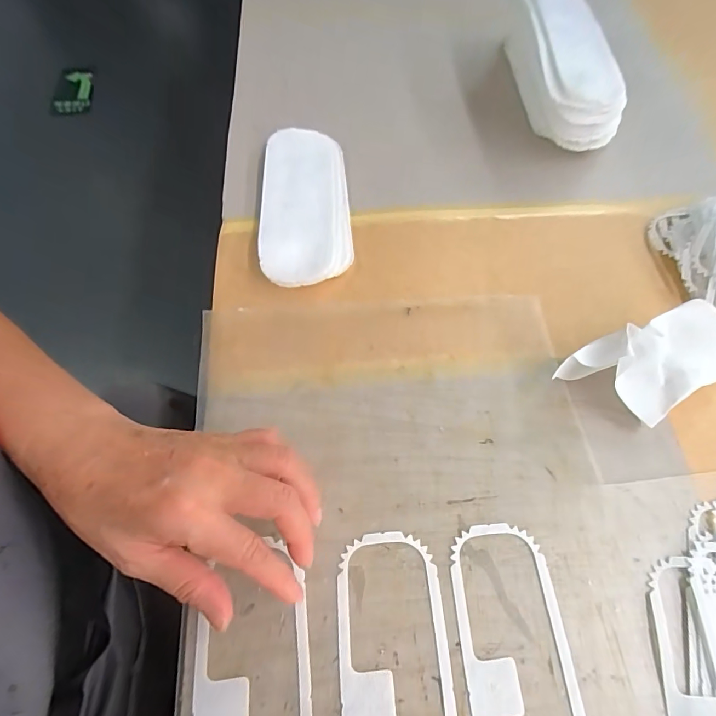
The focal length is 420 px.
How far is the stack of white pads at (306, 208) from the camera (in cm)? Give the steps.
Endpoints: (293, 127), (309, 286)
Actual size ~ 15.5 cm
Size in pixels = sqrt((309 - 293)**2 + (286 - 127)**2) = 160 px
Distance from the camera = focal length * actual size / size in pixels = 420 * 15.5 / 160 = 40.7 cm
